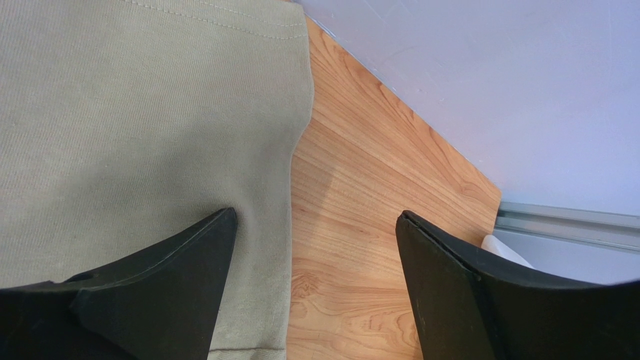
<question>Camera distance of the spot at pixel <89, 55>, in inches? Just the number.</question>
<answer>4.6</answer>
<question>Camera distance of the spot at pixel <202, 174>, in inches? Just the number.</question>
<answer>5.7</answer>
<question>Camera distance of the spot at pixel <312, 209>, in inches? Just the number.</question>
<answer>7.4</answer>
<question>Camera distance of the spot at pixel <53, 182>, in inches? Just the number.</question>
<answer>4.4</answer>
